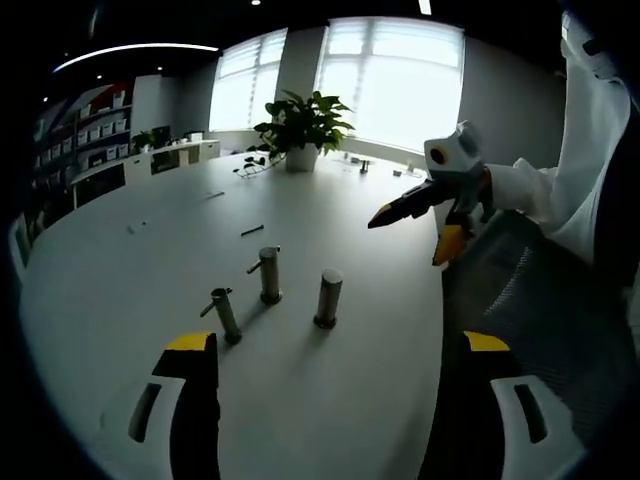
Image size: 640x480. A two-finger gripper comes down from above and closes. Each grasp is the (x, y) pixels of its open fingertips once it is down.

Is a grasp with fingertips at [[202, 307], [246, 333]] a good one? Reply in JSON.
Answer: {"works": true}

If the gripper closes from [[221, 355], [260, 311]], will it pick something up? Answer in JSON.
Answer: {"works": false, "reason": "slips"}

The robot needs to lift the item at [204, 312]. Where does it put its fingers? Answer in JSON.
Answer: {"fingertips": [[208, 314], [239, 326]]}

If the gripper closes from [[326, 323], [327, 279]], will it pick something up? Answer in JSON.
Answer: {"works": true}

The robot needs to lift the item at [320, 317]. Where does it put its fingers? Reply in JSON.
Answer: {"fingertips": [[312, 289], [346, 310]]}

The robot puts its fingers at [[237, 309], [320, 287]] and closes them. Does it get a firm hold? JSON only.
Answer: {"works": false, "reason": "misses"}

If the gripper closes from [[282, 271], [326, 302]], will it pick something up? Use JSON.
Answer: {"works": false, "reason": "finger_hits_object"}

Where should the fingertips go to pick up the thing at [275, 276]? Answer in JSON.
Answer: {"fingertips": [[243, 271], [296, 274]]}

